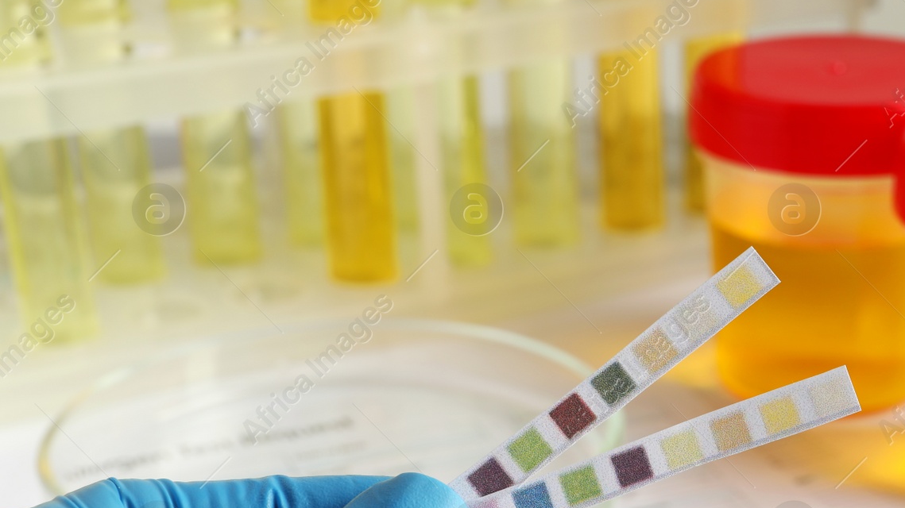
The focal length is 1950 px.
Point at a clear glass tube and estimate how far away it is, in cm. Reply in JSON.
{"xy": [461, 161], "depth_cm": 43.8}
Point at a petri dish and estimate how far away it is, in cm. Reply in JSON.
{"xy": [334, 414], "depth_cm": 40.5}
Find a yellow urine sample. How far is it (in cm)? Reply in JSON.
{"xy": [815, 283], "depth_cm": 39.1}
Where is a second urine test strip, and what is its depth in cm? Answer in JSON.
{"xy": [607, 474], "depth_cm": 28.6}
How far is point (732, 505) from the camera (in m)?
0.374
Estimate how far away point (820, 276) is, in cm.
39.0
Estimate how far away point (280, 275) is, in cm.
43.6
